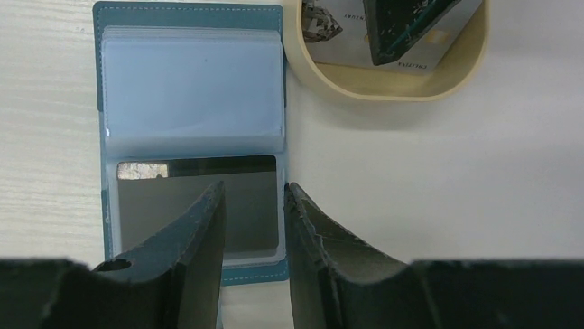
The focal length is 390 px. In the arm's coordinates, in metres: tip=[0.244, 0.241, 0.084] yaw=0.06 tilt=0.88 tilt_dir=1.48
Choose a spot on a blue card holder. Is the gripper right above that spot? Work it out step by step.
Blue card holder: at (189, 56)
Where the gripper would land: (235, 174)
Offset right in the picture: about -0.024 m
Offset up in the picture: about 0.064 m
Picture right, in the arm's axes = (cos(yaw), sin(yaw)) = (cos(0.06), sin(0.06)) = (0.998, 0.060)
Picture up, in the arm's axes = (-sin(yaw), cos(yaw)) = (-0.060, 0.998)
Move = offset right * picture right + offset up * picture up = -0.024 * (0.998, 0.060) + 0.064 * (-0.060, 0.998) = (-0.028, 0.062) m
Target = tip + move = (0.244, 0.241) + (-0.028, 0.062) = (0.216, 0.303) m
Length of the move = sqrt((-0.028)^2 + 0.062^2) = 0.068 m
Lined up (within 0.02 m)? 0.068 >= 0.02, so no
